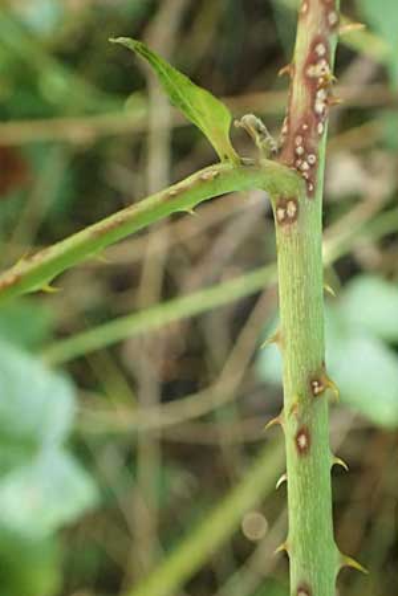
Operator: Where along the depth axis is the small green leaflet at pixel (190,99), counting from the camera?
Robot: The depth is 254 millimeters.
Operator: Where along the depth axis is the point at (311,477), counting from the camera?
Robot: The depth is 255 millimeters.
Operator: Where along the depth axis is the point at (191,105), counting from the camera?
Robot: The depth is 255 millimeters.
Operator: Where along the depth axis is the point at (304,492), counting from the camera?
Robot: The depth is 255 millimeters.
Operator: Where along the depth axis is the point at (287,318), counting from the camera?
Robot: The depth is 254 millimeters.
